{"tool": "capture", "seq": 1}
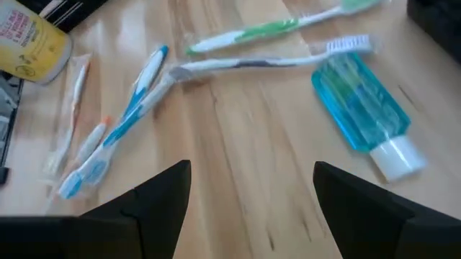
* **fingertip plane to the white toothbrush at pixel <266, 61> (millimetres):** 119
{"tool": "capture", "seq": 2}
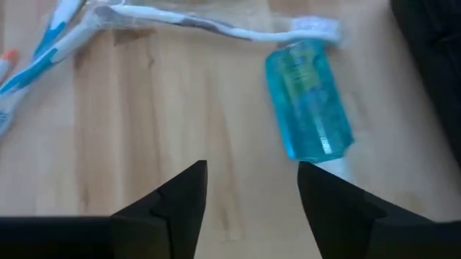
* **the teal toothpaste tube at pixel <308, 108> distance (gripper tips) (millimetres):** 50
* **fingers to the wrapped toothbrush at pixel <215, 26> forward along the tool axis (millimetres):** 88
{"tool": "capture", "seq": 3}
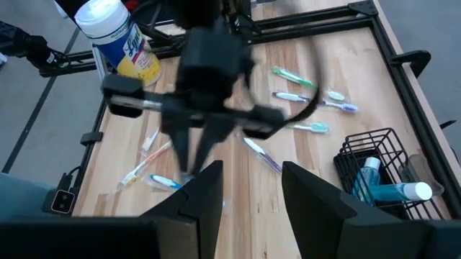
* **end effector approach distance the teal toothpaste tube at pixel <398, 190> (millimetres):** 180
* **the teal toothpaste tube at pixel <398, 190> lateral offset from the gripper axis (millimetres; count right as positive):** +226
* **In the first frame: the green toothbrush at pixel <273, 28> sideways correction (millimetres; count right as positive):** +31
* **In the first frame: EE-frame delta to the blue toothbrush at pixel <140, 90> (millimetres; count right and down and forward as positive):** (-118, -2, +180)
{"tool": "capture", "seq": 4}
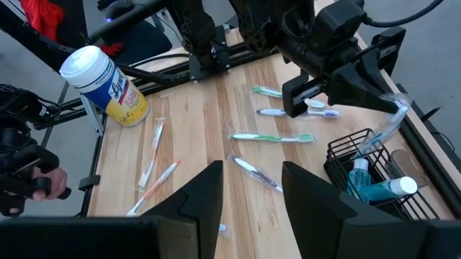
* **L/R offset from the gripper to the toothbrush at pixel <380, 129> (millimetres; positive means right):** +184
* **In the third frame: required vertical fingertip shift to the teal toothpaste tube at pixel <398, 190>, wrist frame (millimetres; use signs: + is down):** +140
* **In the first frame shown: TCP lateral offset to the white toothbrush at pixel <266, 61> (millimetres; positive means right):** +21
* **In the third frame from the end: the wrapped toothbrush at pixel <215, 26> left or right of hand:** left
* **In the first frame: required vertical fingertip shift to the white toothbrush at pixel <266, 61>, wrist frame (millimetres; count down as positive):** -40
